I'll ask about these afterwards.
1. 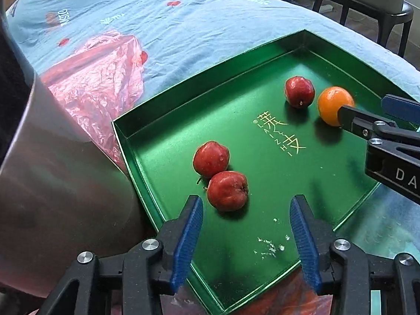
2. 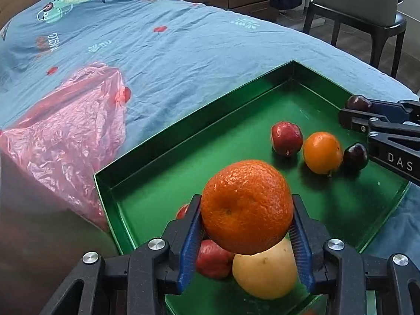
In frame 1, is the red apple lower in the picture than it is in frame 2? yes
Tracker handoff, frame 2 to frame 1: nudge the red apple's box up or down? down
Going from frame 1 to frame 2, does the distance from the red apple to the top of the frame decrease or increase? decrease
